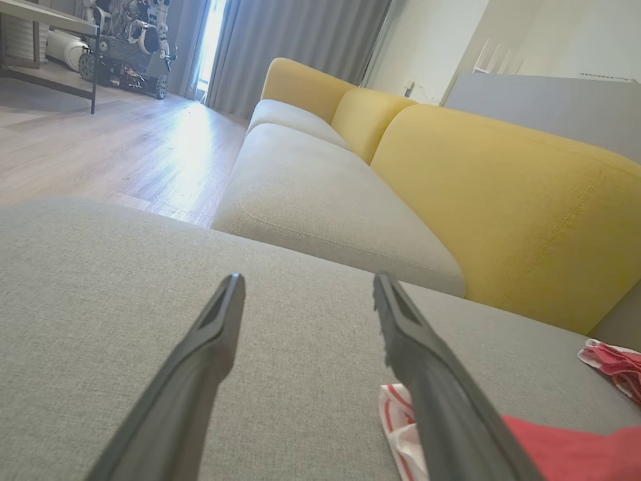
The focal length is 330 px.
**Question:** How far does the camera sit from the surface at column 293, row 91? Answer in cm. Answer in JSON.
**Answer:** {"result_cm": 271.3}

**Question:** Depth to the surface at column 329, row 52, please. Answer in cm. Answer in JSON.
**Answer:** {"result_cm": 339.5}

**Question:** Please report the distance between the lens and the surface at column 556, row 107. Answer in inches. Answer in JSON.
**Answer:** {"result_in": 43.7}

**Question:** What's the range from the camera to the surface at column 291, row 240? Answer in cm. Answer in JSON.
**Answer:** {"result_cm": 60.9}

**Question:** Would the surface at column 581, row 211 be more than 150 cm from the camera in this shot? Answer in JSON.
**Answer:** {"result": false}

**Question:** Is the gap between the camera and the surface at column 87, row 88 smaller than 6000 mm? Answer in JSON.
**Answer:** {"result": true}

